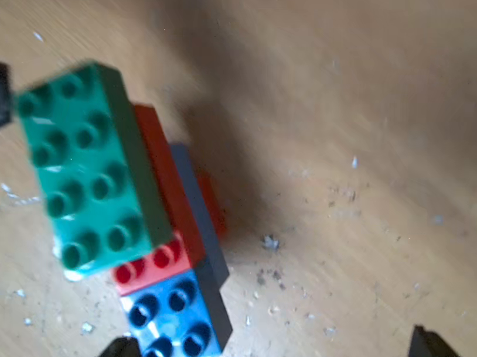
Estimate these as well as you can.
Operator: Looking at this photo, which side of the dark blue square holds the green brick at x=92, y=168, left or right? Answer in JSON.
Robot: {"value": "left"}
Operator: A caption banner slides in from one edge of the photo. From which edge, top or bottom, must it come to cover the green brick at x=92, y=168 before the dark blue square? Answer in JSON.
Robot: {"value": "top"}
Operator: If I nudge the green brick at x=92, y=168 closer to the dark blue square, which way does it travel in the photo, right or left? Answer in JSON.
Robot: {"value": "right"}
